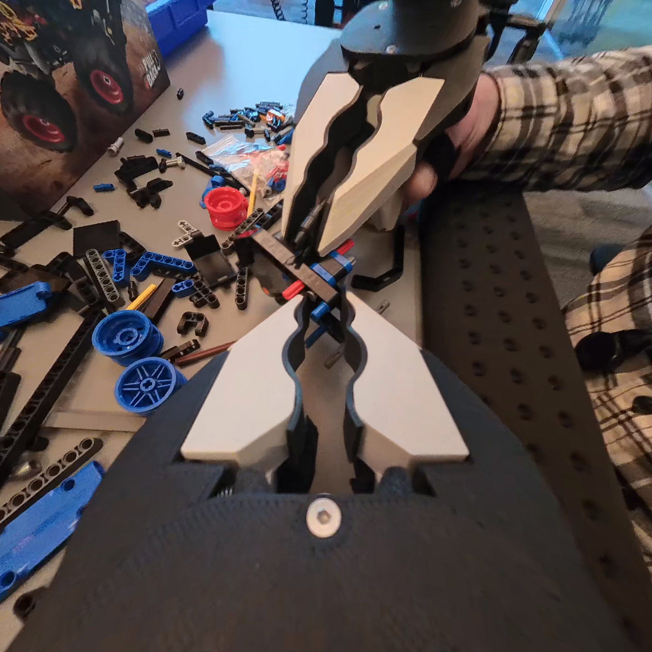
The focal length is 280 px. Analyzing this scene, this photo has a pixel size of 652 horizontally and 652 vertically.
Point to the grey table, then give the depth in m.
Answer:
(245,64), 0.397 m

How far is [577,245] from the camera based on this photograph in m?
1.331

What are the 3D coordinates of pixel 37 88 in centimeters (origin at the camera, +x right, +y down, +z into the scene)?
(-21.9, -18.0, 21.0)

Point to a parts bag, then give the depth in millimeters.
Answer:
[245, 157], 269 millimeters

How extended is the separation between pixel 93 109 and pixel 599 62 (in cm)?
43.3

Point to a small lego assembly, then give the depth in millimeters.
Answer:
[296, 269], 130 millimeters

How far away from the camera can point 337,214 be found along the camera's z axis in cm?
12.8

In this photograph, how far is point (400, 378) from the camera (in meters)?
0.083

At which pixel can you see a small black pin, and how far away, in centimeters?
[310,217], 13.2 centimeters

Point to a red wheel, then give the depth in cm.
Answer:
[226, 206], 23.3 cm

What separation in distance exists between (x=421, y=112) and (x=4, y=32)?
0.283 meters

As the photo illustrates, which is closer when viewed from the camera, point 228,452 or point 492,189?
point 228,452

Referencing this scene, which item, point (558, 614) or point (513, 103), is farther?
point (513, 103)

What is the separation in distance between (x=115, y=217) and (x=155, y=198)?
36 millimetres

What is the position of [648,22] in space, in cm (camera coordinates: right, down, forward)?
(313.8, -296.0, 270.1)

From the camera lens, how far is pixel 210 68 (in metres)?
0.381

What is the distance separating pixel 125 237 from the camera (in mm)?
216

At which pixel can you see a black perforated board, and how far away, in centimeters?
(497,315), 19.2 centimeters

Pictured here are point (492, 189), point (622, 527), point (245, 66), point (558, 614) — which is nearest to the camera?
point (558, 614)

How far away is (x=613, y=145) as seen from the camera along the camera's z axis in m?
0.235

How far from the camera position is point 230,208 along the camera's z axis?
0.224 metres

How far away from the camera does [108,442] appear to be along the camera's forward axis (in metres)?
0.154

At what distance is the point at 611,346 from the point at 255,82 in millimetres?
485
